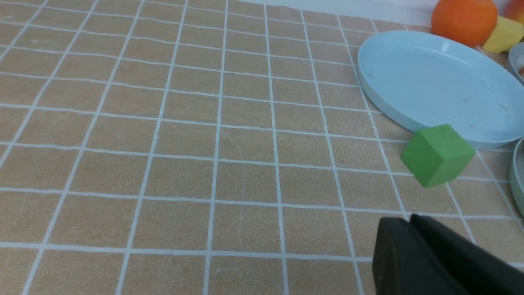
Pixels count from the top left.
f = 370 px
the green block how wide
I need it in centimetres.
5.1 centimeters

